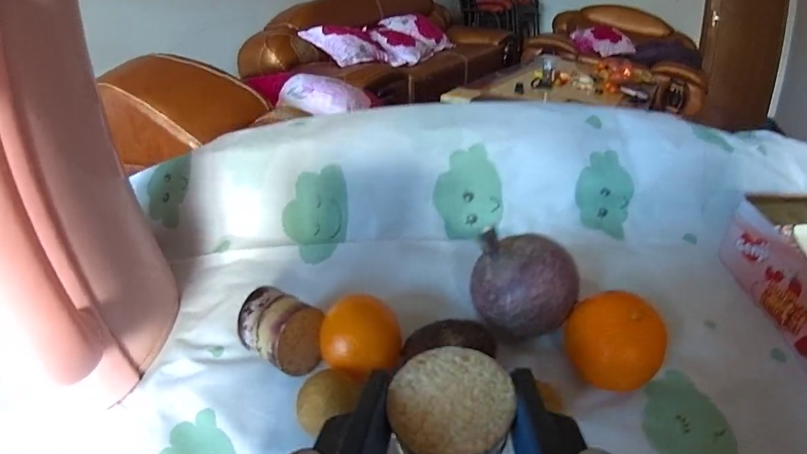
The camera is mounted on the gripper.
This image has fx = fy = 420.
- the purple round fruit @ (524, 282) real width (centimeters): 4.8
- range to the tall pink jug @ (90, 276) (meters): 0.137
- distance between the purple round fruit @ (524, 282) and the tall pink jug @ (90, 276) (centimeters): 19.4
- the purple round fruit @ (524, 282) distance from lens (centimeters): 17.0
